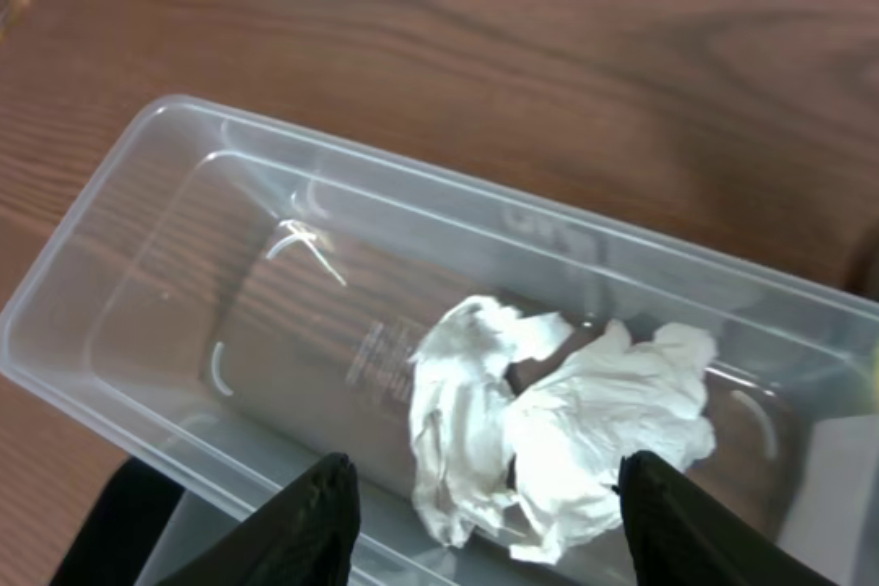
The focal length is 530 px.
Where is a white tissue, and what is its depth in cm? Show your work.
Position in the image: (616, 406)
Endpoints: (520, 498), (713, 346)
Apparent size = √((713 − 520)² + (498 − 346)²) = 246 px
Actual size ≈ 10.1 cm
Distance from the camera = focal length × actual size ÷ apparent size = 530 × 10.1 ÷ 246 = 21.8 cm
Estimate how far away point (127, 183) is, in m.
0.223
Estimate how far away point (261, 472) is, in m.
0.207
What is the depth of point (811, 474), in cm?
20.0
